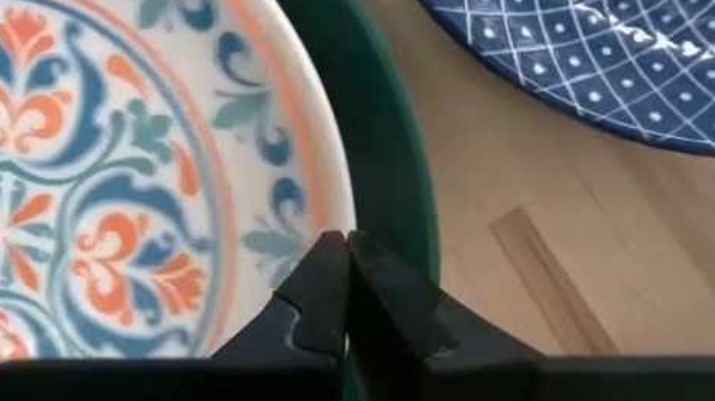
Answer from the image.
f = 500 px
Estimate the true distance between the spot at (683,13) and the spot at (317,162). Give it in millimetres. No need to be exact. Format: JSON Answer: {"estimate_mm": 102}
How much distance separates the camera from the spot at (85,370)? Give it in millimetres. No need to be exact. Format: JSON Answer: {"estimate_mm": 34}
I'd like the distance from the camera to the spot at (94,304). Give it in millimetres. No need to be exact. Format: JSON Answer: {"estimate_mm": 149}
